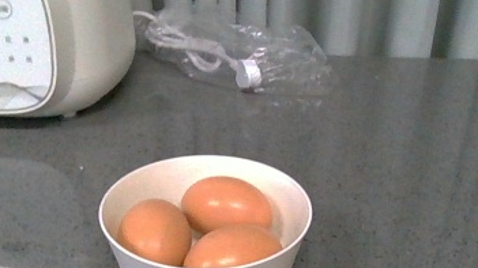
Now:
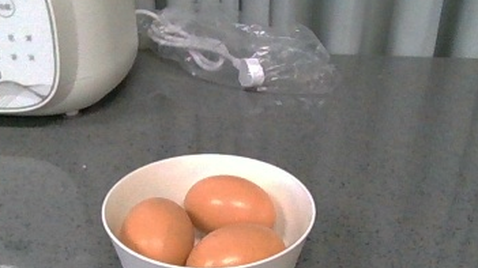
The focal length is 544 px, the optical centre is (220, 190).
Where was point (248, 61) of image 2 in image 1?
[245, 63]
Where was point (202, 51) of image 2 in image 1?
[199, 52]
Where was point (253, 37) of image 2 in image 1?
[251, 38]
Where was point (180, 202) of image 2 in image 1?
[177, 203]
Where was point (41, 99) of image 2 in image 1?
[38, 101]
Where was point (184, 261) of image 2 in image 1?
[181, 262]
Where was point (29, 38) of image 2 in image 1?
[26, 40]
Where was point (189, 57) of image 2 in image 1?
[187, 59]
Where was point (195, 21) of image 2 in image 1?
[192, 22]
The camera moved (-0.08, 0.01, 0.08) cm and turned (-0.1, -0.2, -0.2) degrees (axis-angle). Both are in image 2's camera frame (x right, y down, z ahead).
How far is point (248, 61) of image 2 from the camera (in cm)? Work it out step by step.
Match in image 1: (245, 63)
Lens distortion: small
Without the rotation = (245, 63) rotated by (0.1, 0.2, 0.2) degrees = (247, 62)
Parallax in x = 247 − 248 = -1 px, too small to triangulate
Estimated depth ≈ 58.7 cm
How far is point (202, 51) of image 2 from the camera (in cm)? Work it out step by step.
Match in image 1: (199, 52)
Lens distortion: small
Without the rotation = (199, 52) rotated by (0.1, 0.2, 0.2) degrees = (201, 51)
Parallax in x = 201 − 202 = -1 px, too small to triangulate
Estimated depth ≈ 65.5 cm
